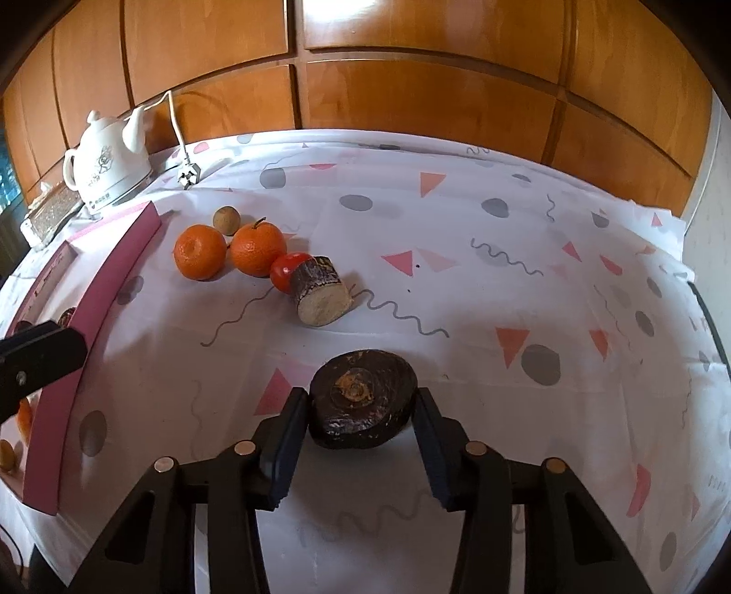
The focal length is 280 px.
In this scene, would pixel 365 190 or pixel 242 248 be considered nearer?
pixel 242 248

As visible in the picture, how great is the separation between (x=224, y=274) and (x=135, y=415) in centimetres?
11.7

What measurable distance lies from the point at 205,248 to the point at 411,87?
0.343 m

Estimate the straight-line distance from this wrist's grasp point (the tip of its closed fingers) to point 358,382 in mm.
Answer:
21

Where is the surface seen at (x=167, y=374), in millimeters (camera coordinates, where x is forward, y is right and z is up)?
(134, -111, -32)

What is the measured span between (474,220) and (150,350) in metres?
0.283

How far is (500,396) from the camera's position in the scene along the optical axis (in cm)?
13.3

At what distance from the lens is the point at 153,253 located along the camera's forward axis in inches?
8.06

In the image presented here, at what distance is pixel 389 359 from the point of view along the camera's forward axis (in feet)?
0.391

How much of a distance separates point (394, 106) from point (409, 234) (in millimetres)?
248

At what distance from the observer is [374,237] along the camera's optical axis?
0.217 m

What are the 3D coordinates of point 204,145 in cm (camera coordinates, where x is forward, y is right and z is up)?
(34.4, -25.3, 28.5)

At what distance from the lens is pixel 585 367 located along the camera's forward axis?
14.1 centimetres

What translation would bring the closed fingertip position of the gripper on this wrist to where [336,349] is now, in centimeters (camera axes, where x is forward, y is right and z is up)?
(2.3, -1.4, 2.0)

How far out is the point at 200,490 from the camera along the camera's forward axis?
6.2 centimetres

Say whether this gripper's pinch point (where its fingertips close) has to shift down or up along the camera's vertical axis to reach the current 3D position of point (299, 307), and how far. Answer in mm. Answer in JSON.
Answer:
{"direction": "up", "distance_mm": 42}

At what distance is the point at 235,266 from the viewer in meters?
0.194

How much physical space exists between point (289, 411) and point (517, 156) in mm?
444

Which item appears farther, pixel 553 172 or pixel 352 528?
pixel 553 172

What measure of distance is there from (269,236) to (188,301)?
0.073 meters

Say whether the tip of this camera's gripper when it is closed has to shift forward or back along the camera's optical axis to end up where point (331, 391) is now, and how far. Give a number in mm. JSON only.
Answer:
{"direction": "back", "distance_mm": 18}

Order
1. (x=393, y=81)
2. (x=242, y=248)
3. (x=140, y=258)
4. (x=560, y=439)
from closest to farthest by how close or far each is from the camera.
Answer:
(x=560, y=439) → (x=242, y=248) → (x=140, y=258) → (x=393, y=81)

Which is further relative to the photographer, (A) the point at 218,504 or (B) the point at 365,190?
(B) the point at 365,190

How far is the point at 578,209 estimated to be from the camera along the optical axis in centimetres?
22.0

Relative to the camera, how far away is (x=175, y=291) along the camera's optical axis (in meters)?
0.176

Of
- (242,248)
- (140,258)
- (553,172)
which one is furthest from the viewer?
(553,172)

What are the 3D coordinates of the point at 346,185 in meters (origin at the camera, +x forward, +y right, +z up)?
(0.258, -0.012, 0.133)
